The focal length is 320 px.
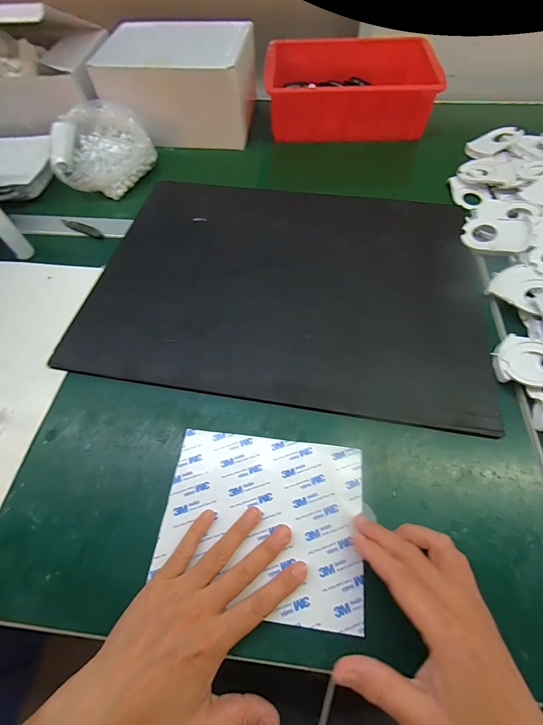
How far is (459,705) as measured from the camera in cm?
18.3

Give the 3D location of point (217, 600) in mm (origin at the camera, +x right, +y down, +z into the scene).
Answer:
(-40, 180, 241)

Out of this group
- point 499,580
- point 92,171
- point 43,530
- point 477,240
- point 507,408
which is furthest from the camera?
point 92,171

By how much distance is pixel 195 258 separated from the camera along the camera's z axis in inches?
17.68

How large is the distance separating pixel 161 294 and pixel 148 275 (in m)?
0.038

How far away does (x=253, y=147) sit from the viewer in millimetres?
658

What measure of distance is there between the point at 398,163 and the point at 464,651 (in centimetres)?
72.0

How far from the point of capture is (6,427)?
33.0 cm

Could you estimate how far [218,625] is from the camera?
22.9 cm

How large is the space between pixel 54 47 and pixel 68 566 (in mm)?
776

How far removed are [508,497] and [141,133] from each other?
0.704 m

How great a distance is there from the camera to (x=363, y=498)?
292 millimetres

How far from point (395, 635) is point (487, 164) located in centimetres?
63.3

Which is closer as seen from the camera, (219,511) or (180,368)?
(219,511)

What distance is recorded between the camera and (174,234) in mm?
462

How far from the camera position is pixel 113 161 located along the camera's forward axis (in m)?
0.525

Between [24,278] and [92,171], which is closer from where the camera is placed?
[24,278]

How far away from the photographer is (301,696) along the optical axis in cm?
38.4

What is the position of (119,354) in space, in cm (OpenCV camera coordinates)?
(-17.7, -1.0, 37.3)

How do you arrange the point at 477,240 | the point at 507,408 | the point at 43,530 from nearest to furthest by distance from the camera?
the point at 43,530
the point at 507,408
the point at 477,240

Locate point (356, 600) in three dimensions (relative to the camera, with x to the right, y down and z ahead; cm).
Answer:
(6.7, 18.8, 25.3)

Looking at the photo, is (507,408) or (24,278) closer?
(507,408)

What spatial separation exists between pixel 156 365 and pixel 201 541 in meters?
0.187
